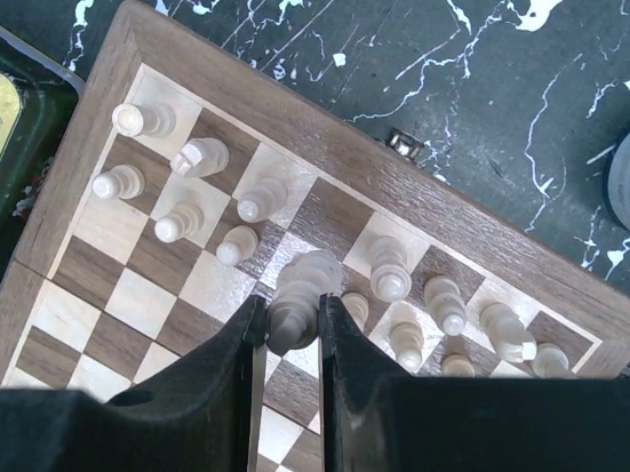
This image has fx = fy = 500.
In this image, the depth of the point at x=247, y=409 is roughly 94 millimetres.
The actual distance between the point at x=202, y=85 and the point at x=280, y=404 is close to 163 millimetres.
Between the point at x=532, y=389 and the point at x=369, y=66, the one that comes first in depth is the point at x=532, y=389.
